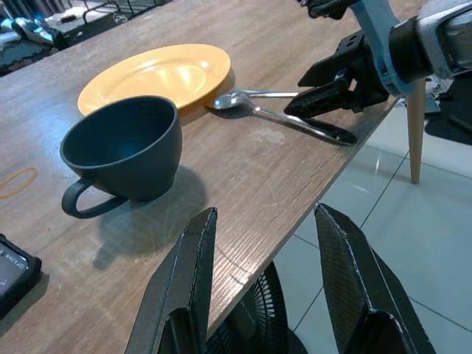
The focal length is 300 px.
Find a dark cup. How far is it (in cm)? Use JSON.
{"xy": [122, 151], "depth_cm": 27.5}
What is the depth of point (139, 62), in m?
0.46
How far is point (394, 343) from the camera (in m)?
0.06
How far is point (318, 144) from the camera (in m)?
0.28
